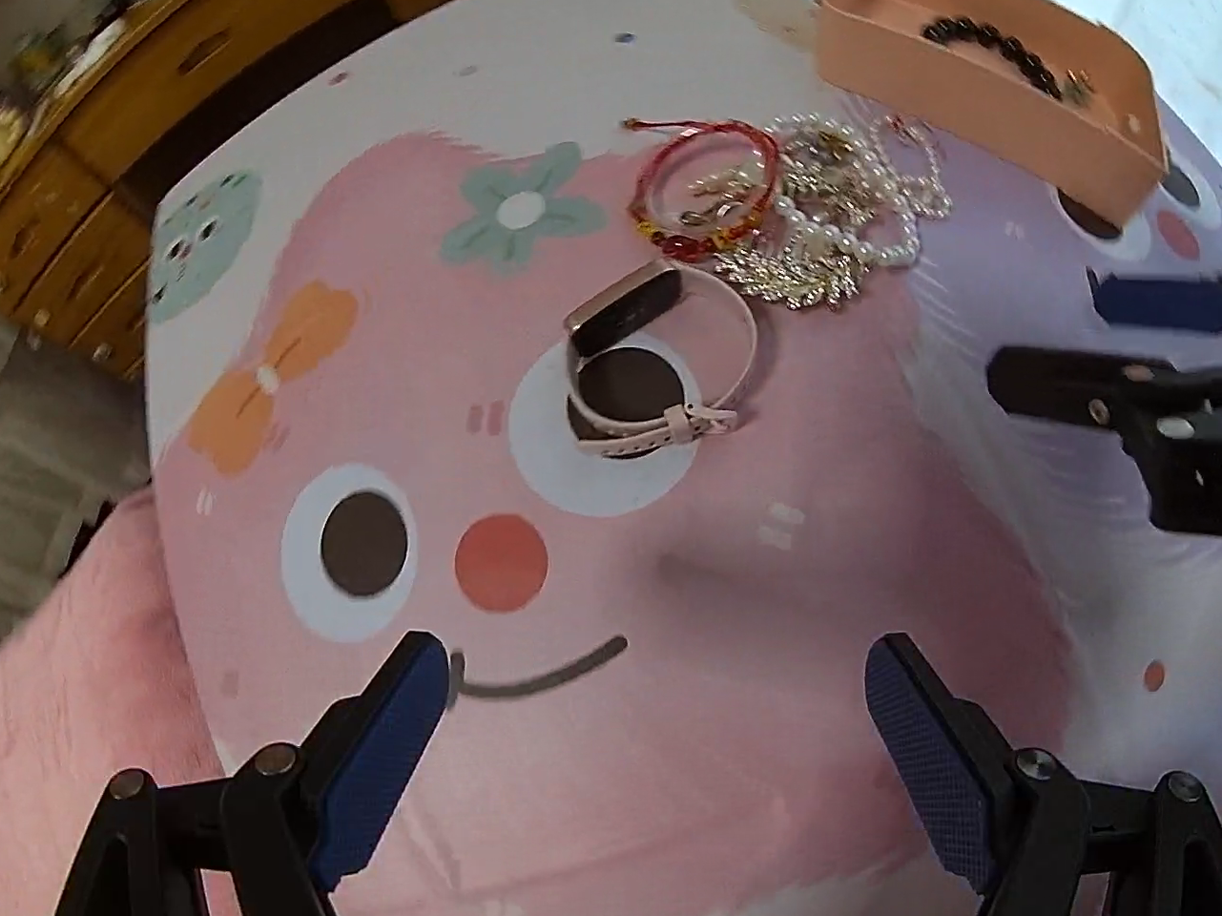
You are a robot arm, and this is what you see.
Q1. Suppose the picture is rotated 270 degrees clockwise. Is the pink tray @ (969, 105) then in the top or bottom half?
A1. top

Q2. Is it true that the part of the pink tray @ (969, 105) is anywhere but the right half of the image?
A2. no

